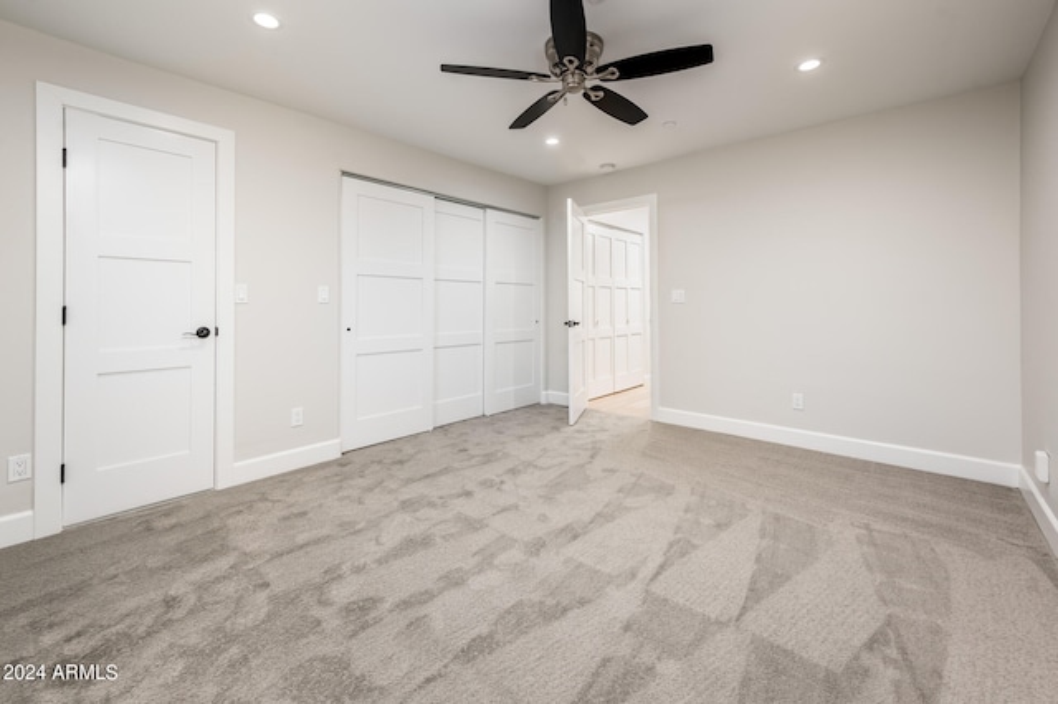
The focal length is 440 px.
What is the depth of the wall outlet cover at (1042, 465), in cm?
223.3
